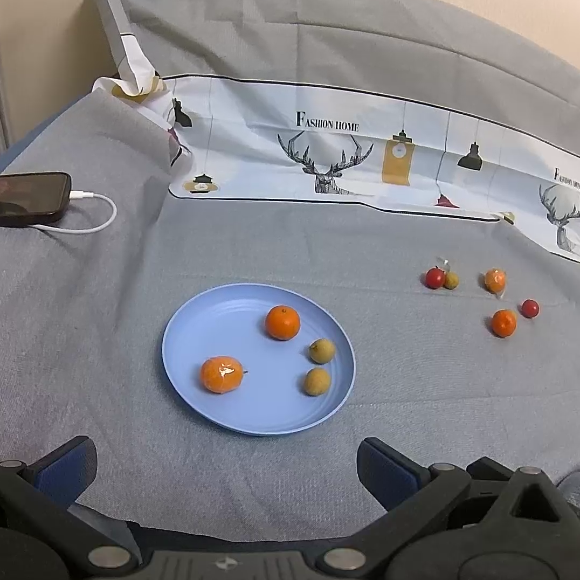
Given the deer-print sheet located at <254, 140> and the black phone, return the one farther from the camera. Answer: The deer-print sheet sits farther back.
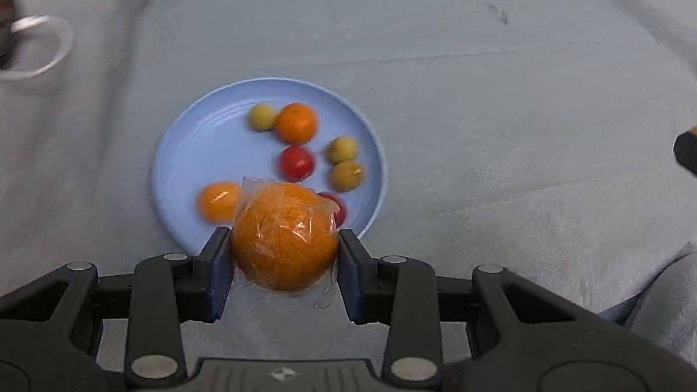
Given the orange fruit located at <285, 242> and the yellow-green fruit located at <347, 175>, return the one farther from the camera. Answer: The yellow-green fruit sits farther back.
